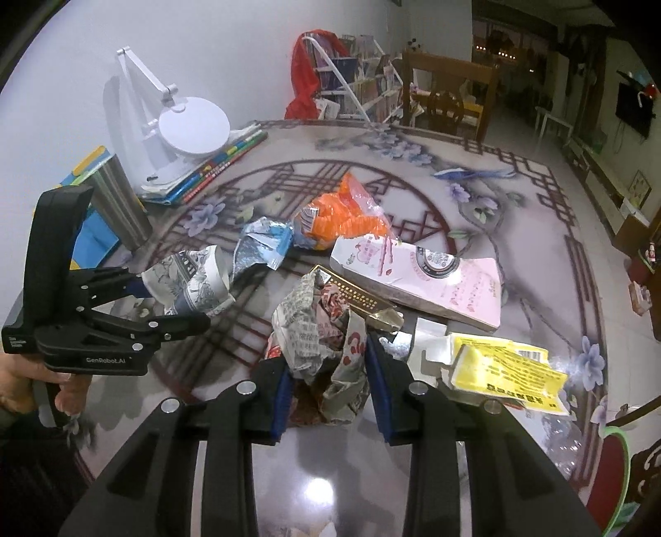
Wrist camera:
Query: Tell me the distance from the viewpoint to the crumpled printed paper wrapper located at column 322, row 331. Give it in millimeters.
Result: It's 97 mm away.
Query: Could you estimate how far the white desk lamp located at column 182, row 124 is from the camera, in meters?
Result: Roughly 0.361 m from the viewpoint.
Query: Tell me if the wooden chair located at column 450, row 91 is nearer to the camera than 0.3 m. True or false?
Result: false
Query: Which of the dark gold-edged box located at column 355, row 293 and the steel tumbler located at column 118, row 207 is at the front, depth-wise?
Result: The dark gold-edged box sits closer.
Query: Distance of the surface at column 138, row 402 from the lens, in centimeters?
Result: I'd estimate 19.0 cm.
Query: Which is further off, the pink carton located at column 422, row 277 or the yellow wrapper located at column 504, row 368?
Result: Farther: the pink carton
